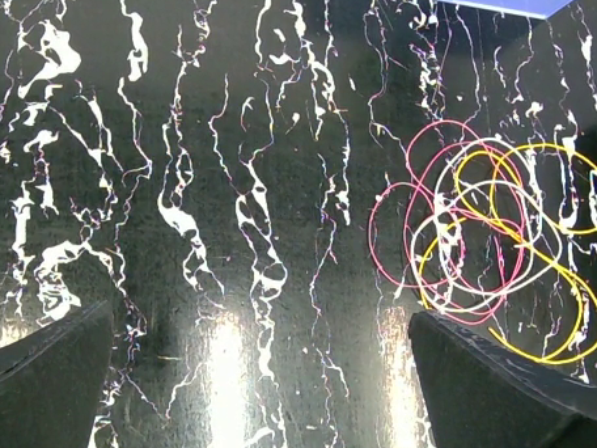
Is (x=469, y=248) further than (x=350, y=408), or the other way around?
(x=469, y=248)

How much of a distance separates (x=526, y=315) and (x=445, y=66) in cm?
22.5

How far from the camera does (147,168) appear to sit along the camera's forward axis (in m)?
0.35

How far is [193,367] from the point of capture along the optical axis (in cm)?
33.6

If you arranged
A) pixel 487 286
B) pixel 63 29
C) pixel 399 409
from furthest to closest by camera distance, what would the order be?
pixel 487 286 > pixel 399 409 > pixel 63 29

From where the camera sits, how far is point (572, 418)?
7.3 centimetres

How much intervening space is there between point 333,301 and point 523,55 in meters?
0.30

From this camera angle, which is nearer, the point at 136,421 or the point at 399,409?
the point at 136,421

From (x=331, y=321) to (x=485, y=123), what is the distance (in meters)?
0.23

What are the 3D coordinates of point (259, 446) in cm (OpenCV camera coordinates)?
(-2.7, 15.2, 34.0)

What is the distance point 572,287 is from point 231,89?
1.116ft

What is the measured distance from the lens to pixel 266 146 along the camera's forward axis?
1.265 ft

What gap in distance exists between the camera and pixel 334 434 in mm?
360

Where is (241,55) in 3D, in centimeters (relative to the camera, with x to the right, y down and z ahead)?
(-4.4, -12.7, 39.4)

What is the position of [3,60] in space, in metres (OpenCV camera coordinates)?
(-0.196, -0.108, 0.333)

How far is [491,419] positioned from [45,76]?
1.143 feet

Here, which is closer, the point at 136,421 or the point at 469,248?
the point at 136,421

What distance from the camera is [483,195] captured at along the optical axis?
44.5 cm

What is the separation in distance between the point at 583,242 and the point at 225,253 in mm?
330

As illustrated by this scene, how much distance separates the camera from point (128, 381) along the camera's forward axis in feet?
1.05

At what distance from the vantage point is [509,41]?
490 mm

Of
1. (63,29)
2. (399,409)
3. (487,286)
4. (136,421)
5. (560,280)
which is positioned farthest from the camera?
(560,280)

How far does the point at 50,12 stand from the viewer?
0.35m
